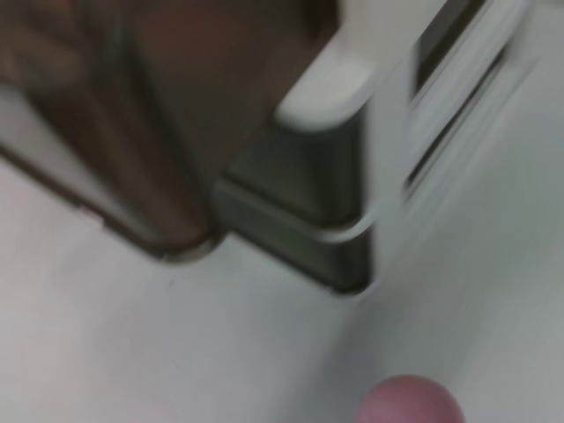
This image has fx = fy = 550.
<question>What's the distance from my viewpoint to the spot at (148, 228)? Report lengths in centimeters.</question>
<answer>15 cm, roughly.</answer>
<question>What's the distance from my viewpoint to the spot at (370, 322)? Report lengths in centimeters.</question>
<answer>35 cm, roughly.</answer>
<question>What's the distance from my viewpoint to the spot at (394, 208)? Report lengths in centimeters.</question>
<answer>29 cm, roughly.</answer>
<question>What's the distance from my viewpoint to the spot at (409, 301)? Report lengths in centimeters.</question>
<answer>35 cm, roughly.</answer>
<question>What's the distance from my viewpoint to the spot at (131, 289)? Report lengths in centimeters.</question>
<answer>39 cm, roughly.</answer>
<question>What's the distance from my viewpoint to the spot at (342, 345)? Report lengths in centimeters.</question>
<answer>35 cm, roughly.</answer>
